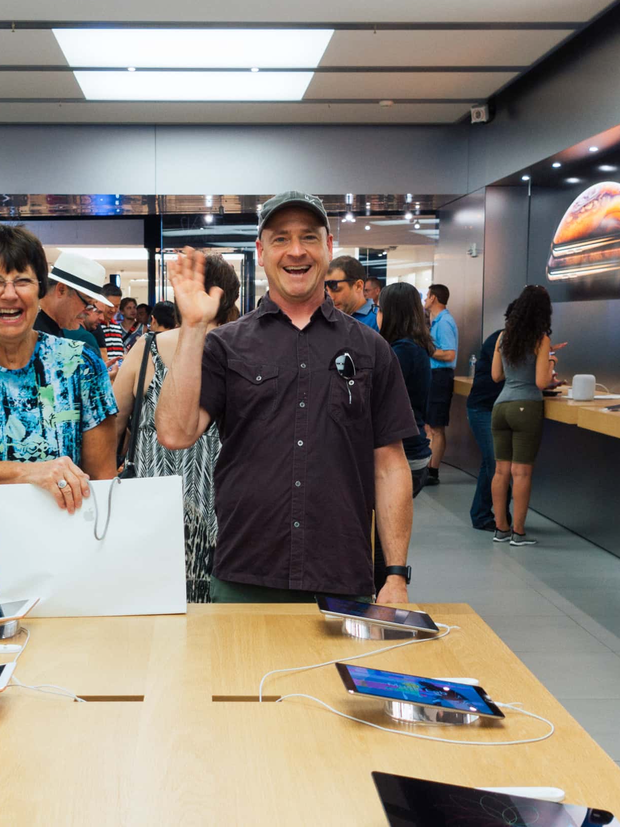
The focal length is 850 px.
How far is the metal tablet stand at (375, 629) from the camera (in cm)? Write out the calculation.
Opposite edges: (326, 620), (415, 635)
Real span: about 18.7 cm
Span in pixels = sqrt((415 - 326)^2 + (635 - 620)^2) = 90 px
Depth = focal length * real span / span in pixels = 850 * 18.7 / 90 = 176.6 cm
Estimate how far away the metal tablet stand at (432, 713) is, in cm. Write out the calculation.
Opposite edges: (384, 708), (476, 723)
Real span: about 15.2 cm
Span in pixels = sqrt((476 - 384)^2 + (723 - 708)^2) = 93 px
Depth = focal length * real span / span in pixels = 850 * 15.2 / 93 = 138.9 cm
